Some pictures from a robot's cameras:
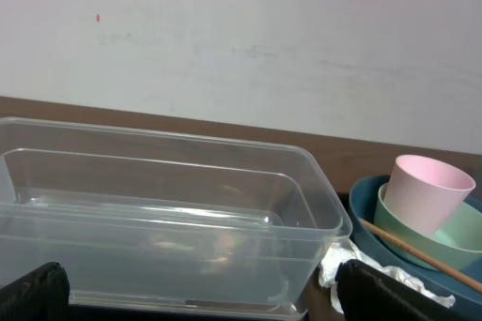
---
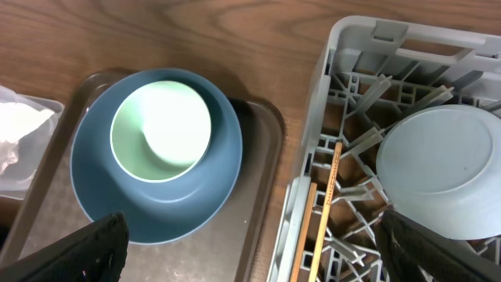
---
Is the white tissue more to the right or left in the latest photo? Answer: left
